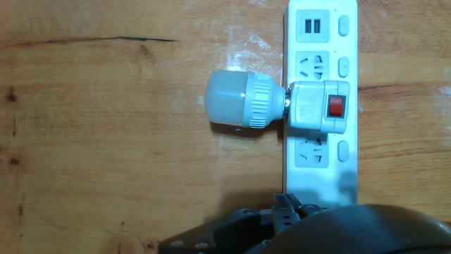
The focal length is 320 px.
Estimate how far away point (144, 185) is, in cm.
35.5
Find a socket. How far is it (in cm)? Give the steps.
Pixel: (312, 60)
Endpoints: (296, 66), (328, 66)
Size in pixels = 328 - 296 = 32 px
Actual size ≈ 3.2 cm
Depth = focal length * actual size / size in pixels = 320 * 3.2 / 32 = 32.0 cm
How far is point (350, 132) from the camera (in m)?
0.317
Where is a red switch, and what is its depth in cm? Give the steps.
Pixel: (335, 103)
Endpoints: (335, 97), (335, 116)
Size in pixels = 116 - 97 = 19 px
Actual size ≈ 1.5 cm
Depth = focal length * actual size / size in pixels = 320 * 1.5 / 19 = 25.3 cm
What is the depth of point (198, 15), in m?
0.358
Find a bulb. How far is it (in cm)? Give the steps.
Pixel: (244, 96)
Endpoints: (205, 96), (285, 102)
Size in pixels = sqrt((285 - 205)^2 + (102 - 96)^2) = 80 px
Actual size ≈ 6.9 cm
Depth = focal length * actual size / size in pixels = 320 * 6.9 / 80 = 27.6 cm
